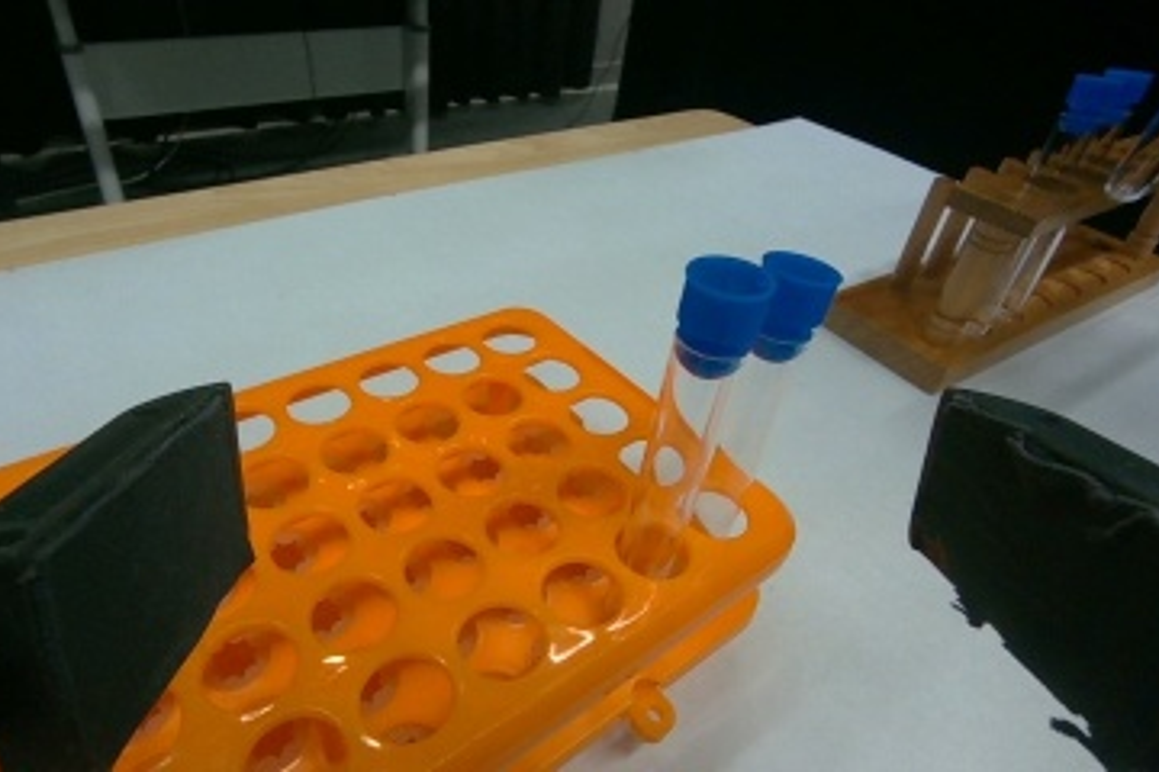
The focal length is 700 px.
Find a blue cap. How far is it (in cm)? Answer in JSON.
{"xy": [725, 291], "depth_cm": 12.6}
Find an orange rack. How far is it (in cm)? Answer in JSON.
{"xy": [439, 635], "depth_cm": 14.7}
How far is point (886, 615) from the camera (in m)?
0.218
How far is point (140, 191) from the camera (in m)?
1.701
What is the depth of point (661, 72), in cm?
141.2
